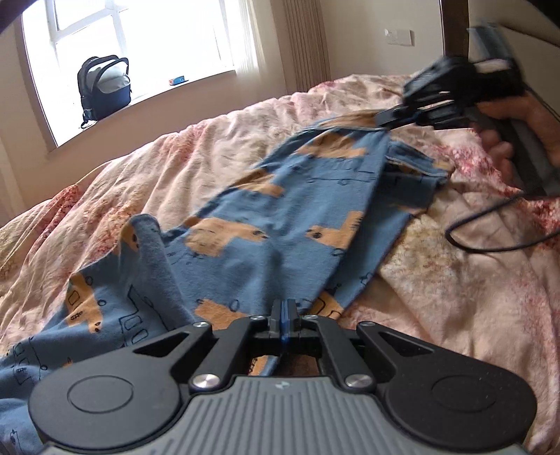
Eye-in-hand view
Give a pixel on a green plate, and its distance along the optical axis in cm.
Not in view.
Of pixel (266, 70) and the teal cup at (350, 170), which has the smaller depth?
Not found.
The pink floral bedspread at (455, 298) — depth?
~16.9cm.
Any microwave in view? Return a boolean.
False
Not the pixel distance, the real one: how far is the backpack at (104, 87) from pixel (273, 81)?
~109.7cm.
